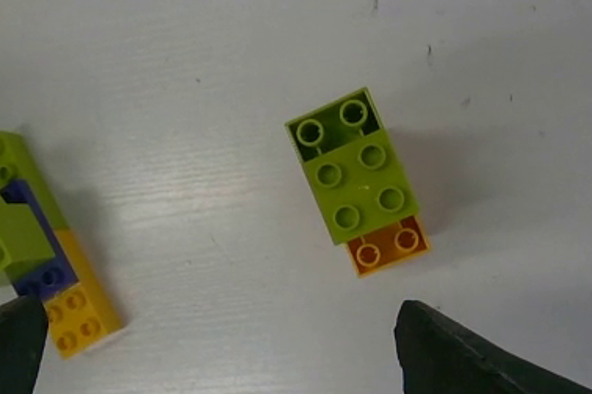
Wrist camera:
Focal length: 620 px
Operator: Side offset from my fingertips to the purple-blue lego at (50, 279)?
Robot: left by 9.3 cm
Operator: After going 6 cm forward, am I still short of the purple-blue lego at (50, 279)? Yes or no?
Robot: yes
